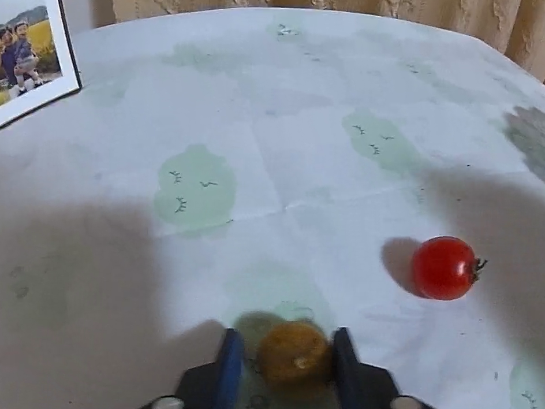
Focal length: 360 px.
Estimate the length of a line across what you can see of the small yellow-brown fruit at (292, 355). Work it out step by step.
True size ≈ 2.4 cm
Opposite edges: (292, 320), (292, 390)
Size in the image = 390 − 320 = 70 px
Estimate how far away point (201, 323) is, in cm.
13.4
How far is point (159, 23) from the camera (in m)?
0.30
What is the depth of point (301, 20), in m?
0.35
